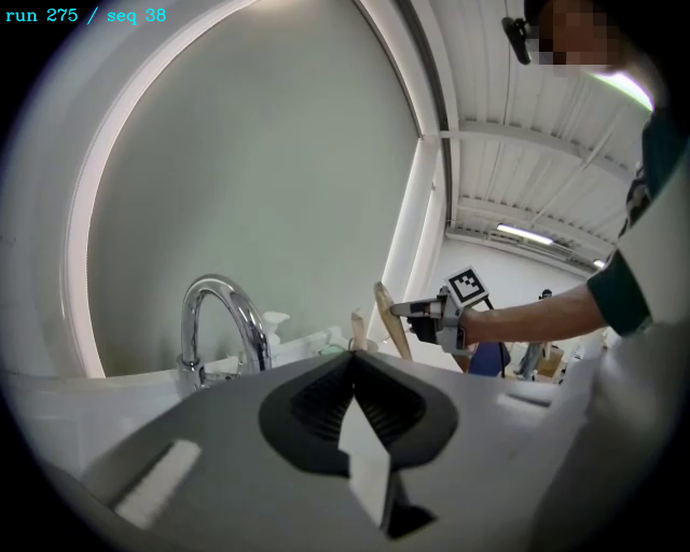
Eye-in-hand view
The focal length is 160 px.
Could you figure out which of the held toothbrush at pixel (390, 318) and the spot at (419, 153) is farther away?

spot at (419, 153)

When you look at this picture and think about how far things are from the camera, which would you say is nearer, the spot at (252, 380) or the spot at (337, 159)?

spot at (252, 380)

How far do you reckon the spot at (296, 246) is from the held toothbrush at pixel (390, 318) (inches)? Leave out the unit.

15.4

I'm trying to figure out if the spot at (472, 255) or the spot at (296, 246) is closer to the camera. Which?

spot at (296, 246)

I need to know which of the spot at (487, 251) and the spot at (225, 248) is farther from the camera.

spot at (487, 251)

